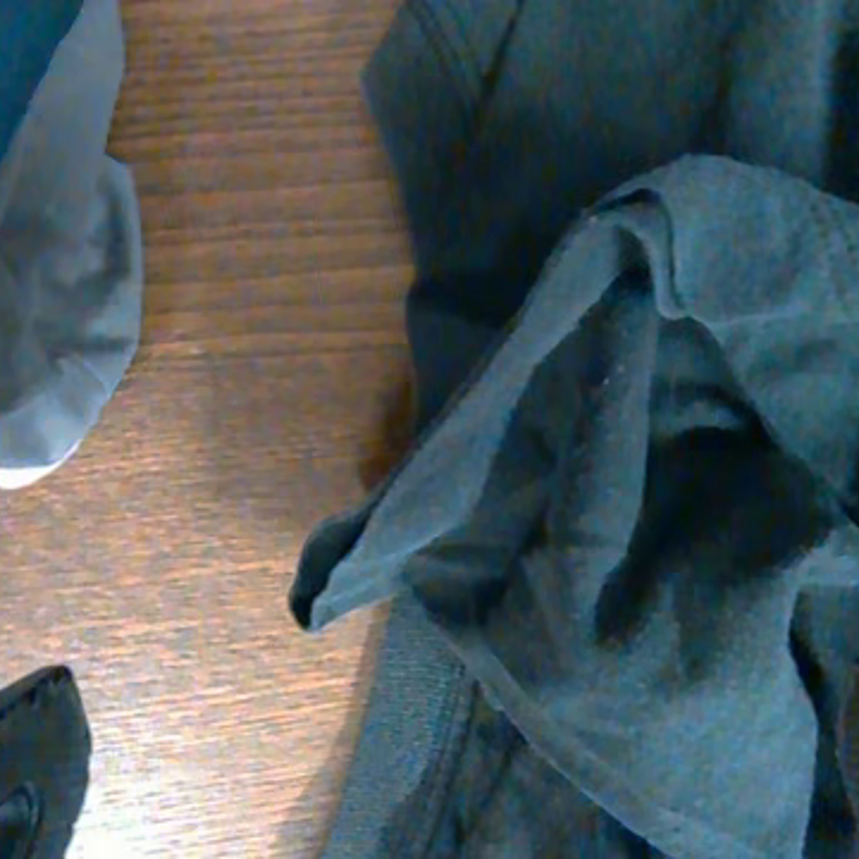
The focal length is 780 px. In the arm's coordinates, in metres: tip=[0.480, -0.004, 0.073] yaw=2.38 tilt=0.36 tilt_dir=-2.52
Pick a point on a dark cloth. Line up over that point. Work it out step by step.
Dark cloth: pixel (824, 385)
Spot straight below the gripper: (440, 561)
Error right in the image ≈ 0.078 m
Error up in the image ≈ 0.037 m
Image right, in the arm's axes = (cos(yaw), sin(yaw)) = (cos(2.38), sin(2.38)) = (-0.724, 0.690)
Image up, in the arm's axes = (-sin(yaw), cos(yaw)) = (-0.690, -0.724)
Move = error right * image right + error up * image up = 0.078 * (-0.724, 0.690) + 0.037 * (-0.690, -0.724) = (-0.082, 0.027) m
Target = tip + move = (0.480, -0.004) + (-0.082, 0.027) = (0.398, 0.023) m
Distance to move = sqrt((-0.082)^2 + 0.027^2) = 0.086 m
Lined up already (within 0.02 m)? 0.086 >= 0.02, so no
